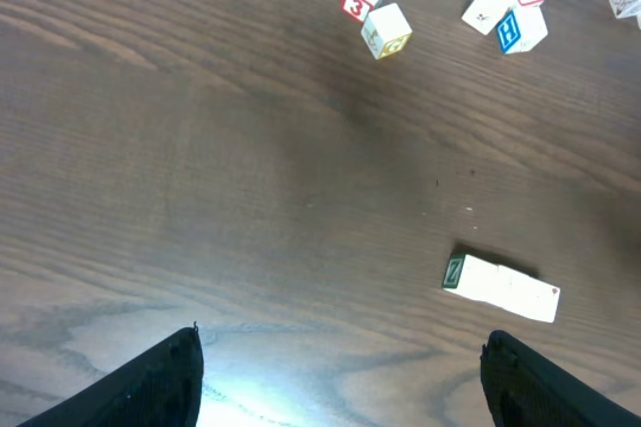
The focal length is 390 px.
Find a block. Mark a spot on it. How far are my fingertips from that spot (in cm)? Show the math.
Where the fingertips would meet: pixel (339, 350), depth: about 9.5 cm
Block: pixel (386, 31), depth: about 32.9 cm
Ahead = object depth - fingertip depth = 32.9 - 9.5 = 23.4 cm
Right of the fingertips: about 3.7 cm
Down from the fingertips: about -19.0 cm
Distance = sqrt(ahead^2 + right^2 + down^2) = sqrt(23.4^2 + 3.7^2 + (-19.0)^2) = 30.4 cm
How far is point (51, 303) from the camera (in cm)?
27.6
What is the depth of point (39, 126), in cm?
29.3
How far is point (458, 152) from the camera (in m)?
0.357
